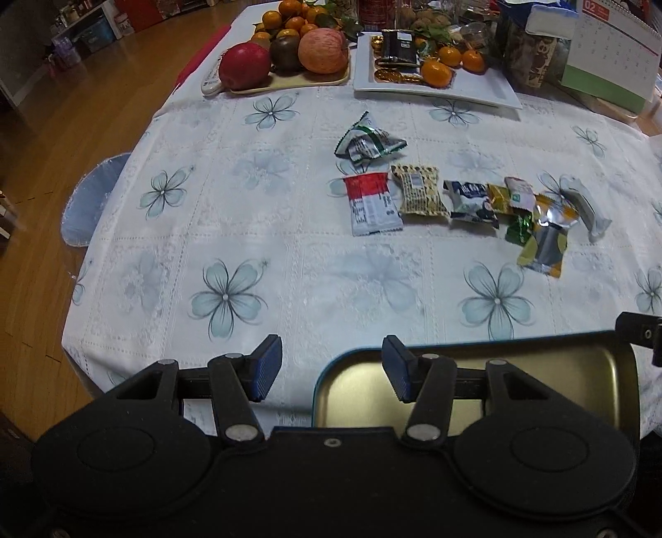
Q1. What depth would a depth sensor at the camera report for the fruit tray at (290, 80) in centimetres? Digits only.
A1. 42.2

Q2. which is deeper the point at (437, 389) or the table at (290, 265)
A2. table at (290, 265)

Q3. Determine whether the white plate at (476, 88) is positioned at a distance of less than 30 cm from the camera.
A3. No

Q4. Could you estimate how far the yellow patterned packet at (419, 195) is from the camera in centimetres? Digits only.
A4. 29.0

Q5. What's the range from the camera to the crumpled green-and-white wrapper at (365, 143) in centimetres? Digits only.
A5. 32.0

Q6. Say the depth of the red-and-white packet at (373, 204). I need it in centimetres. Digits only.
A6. 30.0

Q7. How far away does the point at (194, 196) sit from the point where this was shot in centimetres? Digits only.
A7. 33.8

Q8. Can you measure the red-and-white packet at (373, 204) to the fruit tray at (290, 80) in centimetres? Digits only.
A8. 28.6

